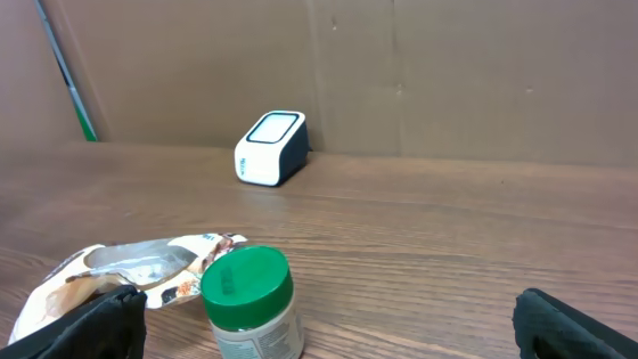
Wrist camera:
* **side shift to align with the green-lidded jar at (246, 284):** left by 7cm
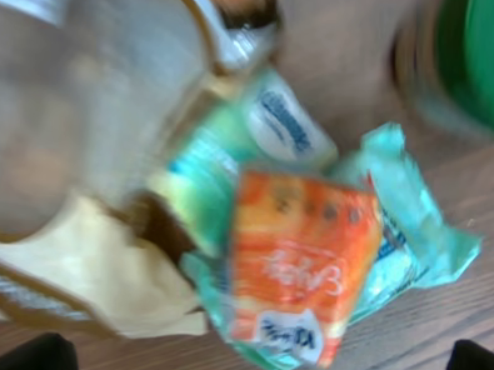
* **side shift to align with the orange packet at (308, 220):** right by 2cm
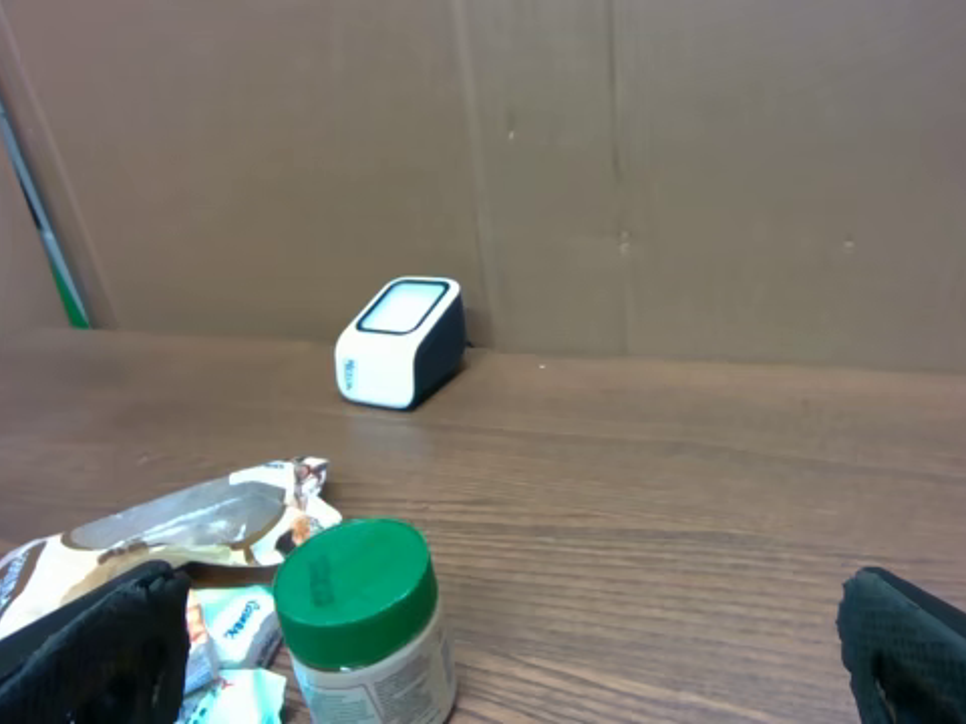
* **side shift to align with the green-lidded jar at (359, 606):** left by 7cm
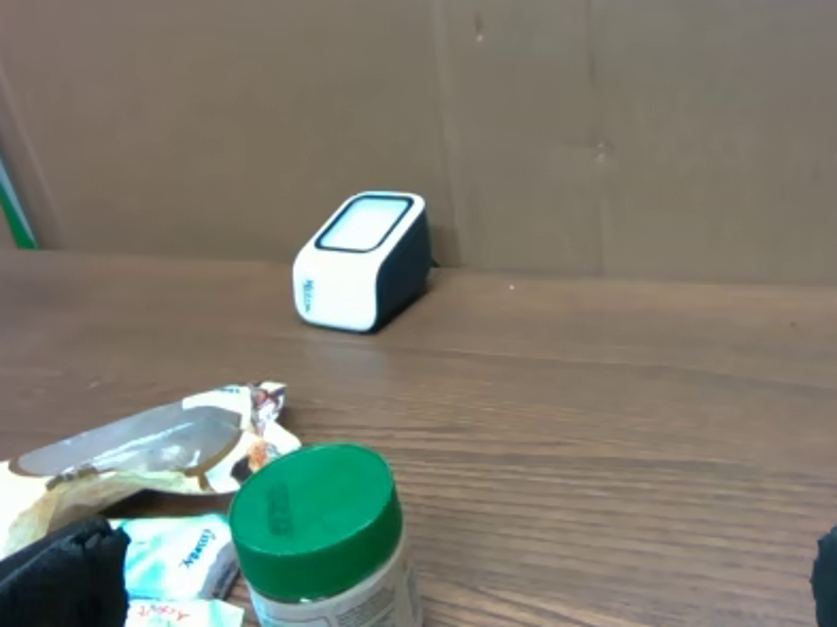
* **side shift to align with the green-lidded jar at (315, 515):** left by 7cm
